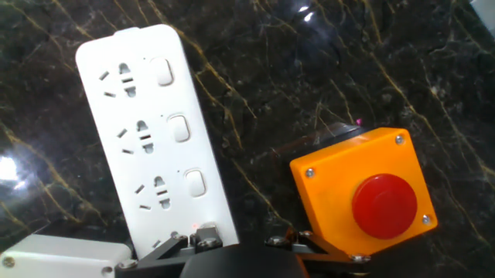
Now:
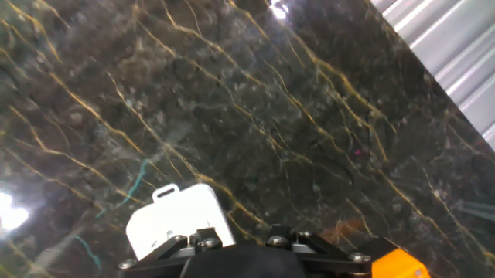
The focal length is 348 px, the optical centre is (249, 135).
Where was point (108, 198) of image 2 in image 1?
[65, 34]
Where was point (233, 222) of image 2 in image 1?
[201, 85]
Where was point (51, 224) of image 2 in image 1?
[1, 53]
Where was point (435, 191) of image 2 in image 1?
[432, 88]
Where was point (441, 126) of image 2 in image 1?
[446, 16]
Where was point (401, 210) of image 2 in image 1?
[391, 102]
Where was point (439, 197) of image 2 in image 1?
[436, 95]
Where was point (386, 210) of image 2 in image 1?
[374, 99]
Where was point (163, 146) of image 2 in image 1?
out of view
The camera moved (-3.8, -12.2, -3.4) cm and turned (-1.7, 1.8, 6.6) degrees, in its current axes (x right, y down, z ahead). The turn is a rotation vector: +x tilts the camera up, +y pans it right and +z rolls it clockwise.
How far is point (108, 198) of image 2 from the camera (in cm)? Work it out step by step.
Same point in image 1: (65, 34)
Lens distortion: small
With the camera's turn undone = (65, 34) rotated by (1.7, -1.8, -6.6) degrees = (38, 44)
Parallax in y = 44 - 198 = -154 px
Pixels from centre = 44 - 135 = -91 px
Depth = (focal length * move down - pixels from centre * move ahead) / parallax = (348 * (-12.2) - (-91) * (-3.4)) / (-154) = (-4245.6 - 309.4) / (-154) = -4555 / (-154) = 29.6 cm
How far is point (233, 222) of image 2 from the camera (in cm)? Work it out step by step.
Same point in image 1: (201, 85)
Lens distortion: small
With the camera's turn undone = (201, 85) rotated by (1.7, -1.8, -6.6) degrees = (183, 81)
Parallax in y = 81 - 222 = -141 px
Pixels from centre = 81 - 135 = -54 px
Depth = (focal length * move down - pixels from centre * move ahead) / parallax = (348 * (-12.2) - (-54) * (-3.4)) / (-141) = (-4245.6 - 183.6) / (-141) = -4429.2 / (-141) = 31.4 cm
